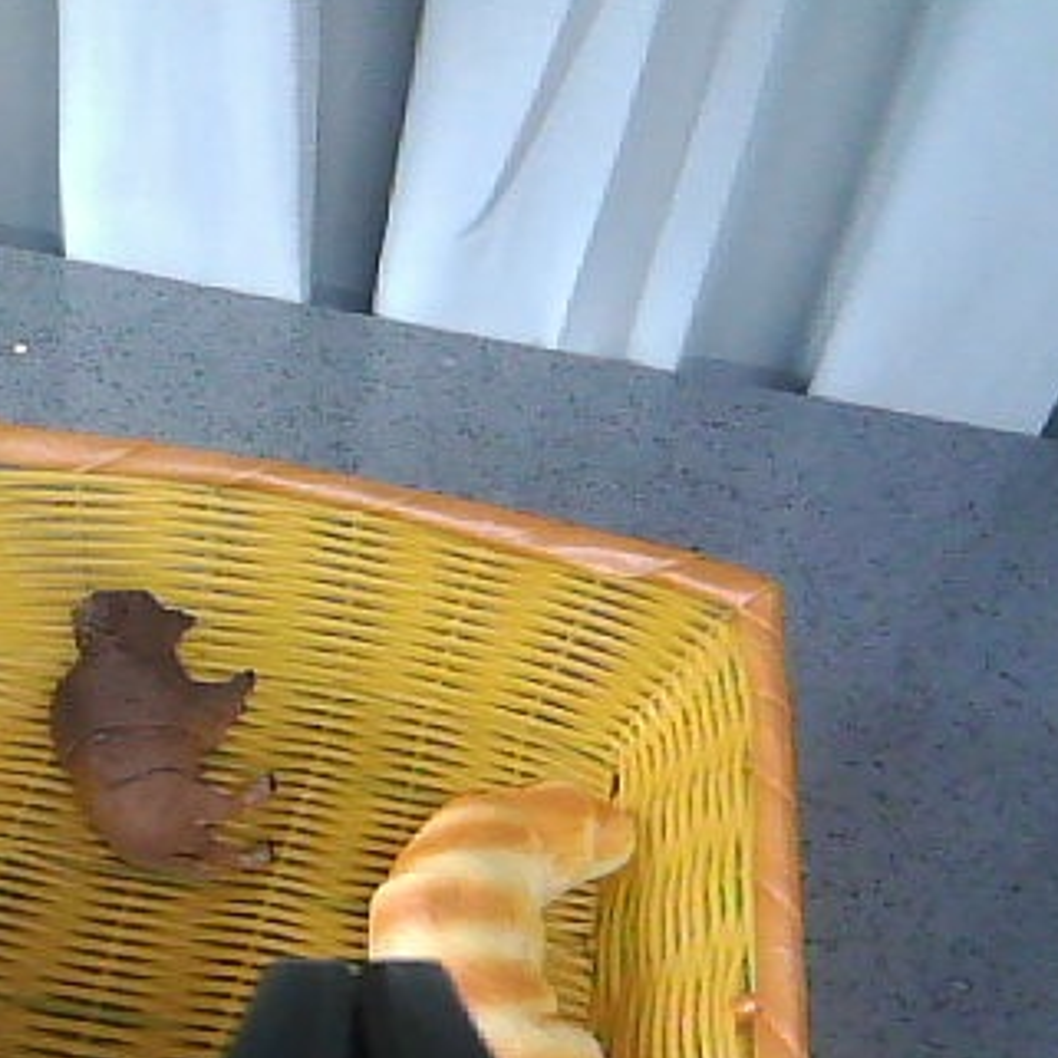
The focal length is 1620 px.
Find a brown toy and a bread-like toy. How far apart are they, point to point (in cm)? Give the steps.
Brown toy: pixel (133, 723), depth ≈ 47.2 cm
Bread-like toy: pixel (463, 901), depth ≈ 43.7 cm
Gap across the image ≈ 10.5 cm
Depth gap = 47.2 - 43.7 = 3.5 cm
Distance = √(gap across the image² + depth gap²) = √(10.5² + 3.5²) = 11.1 cm
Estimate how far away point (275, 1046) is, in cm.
9.6
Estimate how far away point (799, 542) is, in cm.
61.4
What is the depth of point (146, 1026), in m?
0.446
